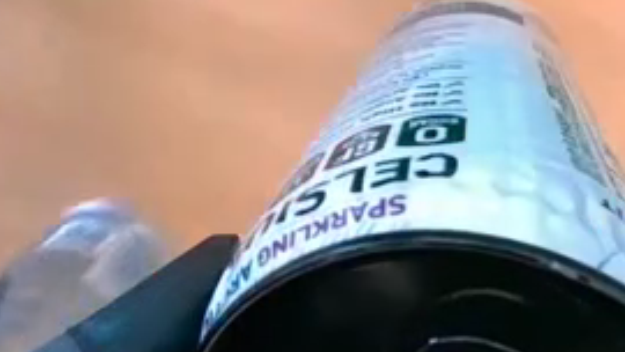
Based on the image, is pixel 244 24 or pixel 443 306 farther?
pixel 244 24

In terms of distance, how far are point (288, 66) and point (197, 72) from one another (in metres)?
0.03

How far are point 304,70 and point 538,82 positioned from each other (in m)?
0.13

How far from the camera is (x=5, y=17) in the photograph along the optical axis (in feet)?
0.83

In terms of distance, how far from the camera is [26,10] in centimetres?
25.0

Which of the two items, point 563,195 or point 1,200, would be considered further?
point 1,200

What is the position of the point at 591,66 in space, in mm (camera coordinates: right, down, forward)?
(86, -34, 224)

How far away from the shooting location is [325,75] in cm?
24.1

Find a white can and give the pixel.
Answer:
[478, 211]

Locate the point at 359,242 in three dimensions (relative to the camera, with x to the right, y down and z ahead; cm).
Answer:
(0.4, 0.6, 7.0)

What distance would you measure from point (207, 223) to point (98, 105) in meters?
0.06

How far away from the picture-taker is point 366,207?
0.244 feet

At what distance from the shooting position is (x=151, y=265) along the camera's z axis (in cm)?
25.4

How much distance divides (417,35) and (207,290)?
0.278ft

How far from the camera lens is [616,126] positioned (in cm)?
23.0

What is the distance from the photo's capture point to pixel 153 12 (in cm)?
24.3

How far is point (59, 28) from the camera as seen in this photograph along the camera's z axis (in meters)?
0.25

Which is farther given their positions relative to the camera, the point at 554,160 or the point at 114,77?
the point at 114,77
